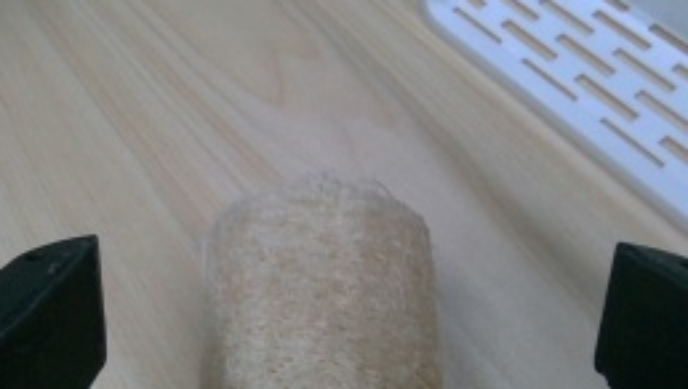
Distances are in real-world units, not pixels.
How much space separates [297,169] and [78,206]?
0.218 ft

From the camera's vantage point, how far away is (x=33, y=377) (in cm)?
6.5

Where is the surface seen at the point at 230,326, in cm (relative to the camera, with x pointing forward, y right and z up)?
(10.4, -2.1, -2.4)

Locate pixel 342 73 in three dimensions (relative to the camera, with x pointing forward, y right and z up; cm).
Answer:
(19.5, -0.1, 4.0)

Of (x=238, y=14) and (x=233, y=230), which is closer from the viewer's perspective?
(x=233, y=230)

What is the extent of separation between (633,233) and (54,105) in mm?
181

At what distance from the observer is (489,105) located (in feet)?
0.622

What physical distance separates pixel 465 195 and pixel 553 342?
4.7cm

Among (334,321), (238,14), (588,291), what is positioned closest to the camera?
(334,321)

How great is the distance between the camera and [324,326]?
0.326 ft

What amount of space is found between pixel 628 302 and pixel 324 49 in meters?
0.139

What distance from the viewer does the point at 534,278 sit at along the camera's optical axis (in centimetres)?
15.8

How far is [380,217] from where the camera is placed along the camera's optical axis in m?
0.114

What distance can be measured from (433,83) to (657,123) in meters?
0.068

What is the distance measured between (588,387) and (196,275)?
103 millimetres

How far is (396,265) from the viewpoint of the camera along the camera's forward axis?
0.111 metres

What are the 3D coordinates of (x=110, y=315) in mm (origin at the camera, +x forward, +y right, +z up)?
(148, -62, -32)

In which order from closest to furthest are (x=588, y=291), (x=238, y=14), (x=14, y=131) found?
1. (x=588, y=291)
2. (x=14, y=131)
3. (x=238, y=14)

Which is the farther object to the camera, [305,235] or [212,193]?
[212,193]

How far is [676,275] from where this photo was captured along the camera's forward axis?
0.082m

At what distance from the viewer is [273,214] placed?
11.0 centimetres

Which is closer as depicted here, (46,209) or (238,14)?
(46,209)

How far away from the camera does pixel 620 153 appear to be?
6.90 inches
